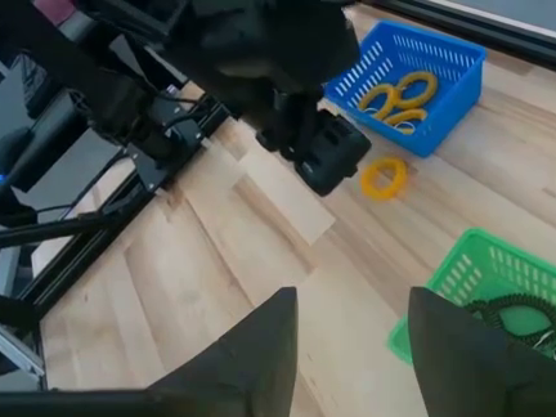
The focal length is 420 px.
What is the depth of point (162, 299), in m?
0.56
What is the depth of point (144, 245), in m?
0.63
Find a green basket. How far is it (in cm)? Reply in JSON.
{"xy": [488, 270], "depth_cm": 34.3}
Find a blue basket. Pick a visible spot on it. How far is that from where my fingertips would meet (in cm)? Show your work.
Where the fingertips would meet: at (357, 305), depth ≈ 10.9 cm
Blue basket: at (402, 49), depth ≈ 48.8 cm
Forward = object depth - fingertip depth = 48.8 - 10.9 = 37.9 cm
Right of the fingertips ≈ 8.9 cm
Down from the fingertips ≈ -23.5 cm
Distance = sqrt(forward^2 + right^2 + down^2) = sqrt(37.9^2 + 8.9^2 + (-23.5)^2) = 45.5 cm
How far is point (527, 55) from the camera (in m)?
0.42
